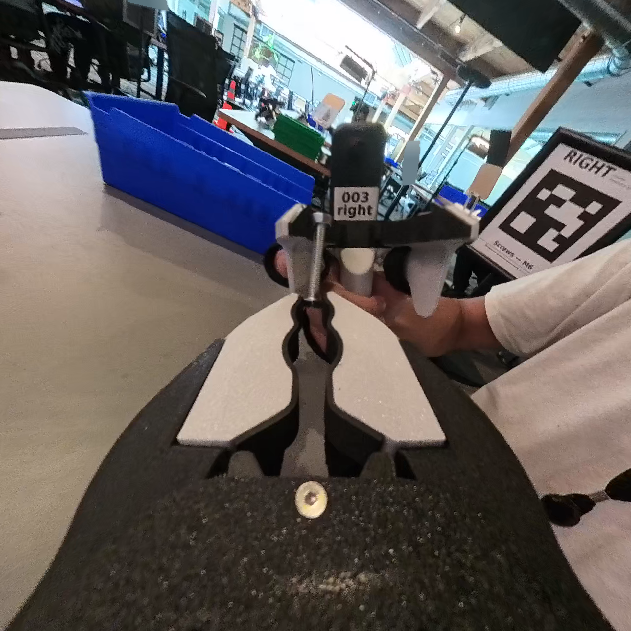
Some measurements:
What's the spatial distance between the nut at [320, 219] and the framed marker board at [559, 212] in millimetres? No need to be exact. Tell me briefly.
About 743 mm.
What's the camera depth reading for the bolt at [317, 259] in millimetres? No need to be exact. Tell me briefly.
Close to 129 mm.
distance from the blue bin at [191, 171] to the grey table at [102, 273] in millimetres? No need to be exact. Tell me briefly.
It's about 180 mm.
Check which of the spot at pixel [275, 200] and the framed marker board at [559, 212] is farther from the camera. Tell me briefly.
The framed marker board at [559, 212] lies farther out.
In this photo, does the nut at [320, 219] lie less than 240 mm from the point the shot was taken from?
yes
If I'm looking through this camera, how far away is the blue bin at [191, 171] in millimetres? No need to be exact. Tell me briefly.
Somewhere near 349 mm.
What's the camera-distance offset of the spot at pixel [118, 58] beyond the grey table at [102, 273] in millimetres? No need to be exact. Tell me briefly.
It's 2220 mm deeper.
How far away does the spot at pixel [380, 224] sit from the point where this was shot in millimetres? No need to be exact. Tell me briefly.
I'd say 198 mm.
